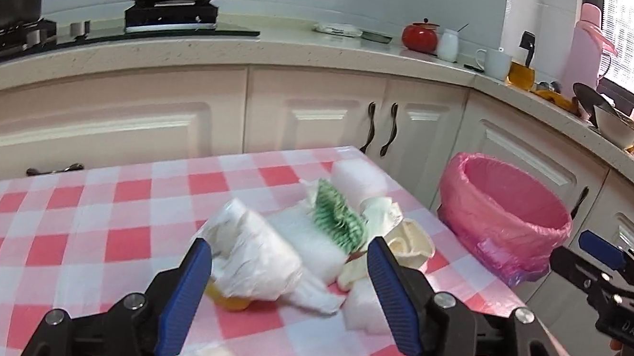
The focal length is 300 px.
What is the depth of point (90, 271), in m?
0.249
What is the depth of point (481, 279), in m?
0.299
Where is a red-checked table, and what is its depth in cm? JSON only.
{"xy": [53, 238], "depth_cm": 27.3}
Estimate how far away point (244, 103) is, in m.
0.491
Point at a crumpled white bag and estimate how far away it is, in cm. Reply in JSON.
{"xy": [253, 252], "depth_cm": 21.0}
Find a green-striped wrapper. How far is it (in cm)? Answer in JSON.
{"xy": [337, 217], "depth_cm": 27.2}
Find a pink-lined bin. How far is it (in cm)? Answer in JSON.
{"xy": [506, 219], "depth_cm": 30.0}
